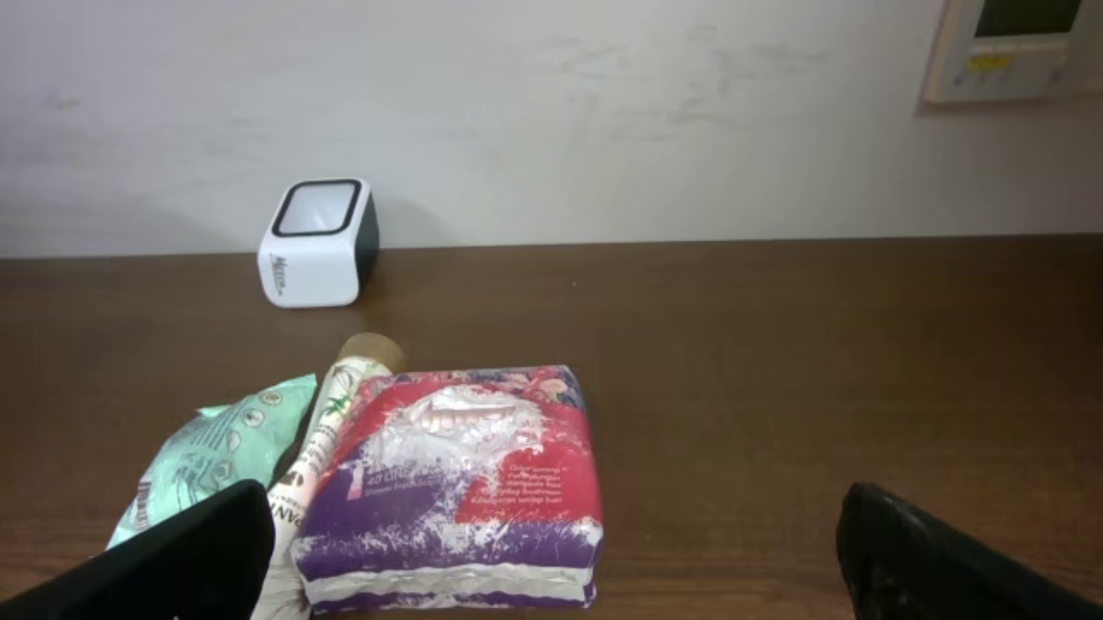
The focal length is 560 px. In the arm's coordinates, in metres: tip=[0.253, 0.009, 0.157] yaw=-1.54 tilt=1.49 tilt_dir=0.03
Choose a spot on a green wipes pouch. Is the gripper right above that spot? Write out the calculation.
Green wipes pouch: at (228, 446)
Spot straight below the gripper: below the picture
Gap right in the picture ≈ -0.176 m
Gap up in the picture ≈ 0.155 m
Picture right, in the arm's axes = (cos(yaw), sin(yaw)) = (cos(-1.54), sin(-1.54)) = (0.031, -1.000)
Picture up, in the arm's axes = (-sin(yaw), cos(yaw)) = (1.000, 0.031)
Move = gap right × picture right + gap up × picture up = -0.176 × (0.031, -1.000) + 0.155 × (1.000, 0.031) = (0.150, 0.181) m
Target = tip + move = (0.253, 0.009) + (0.150, 0.181) = (0.403, 0.190) m
Distance to move = √(0.150² + 0.181²) = 0.235 m
Lined up (within 0.02 m)? 0.235 ≥ 0.02, so no
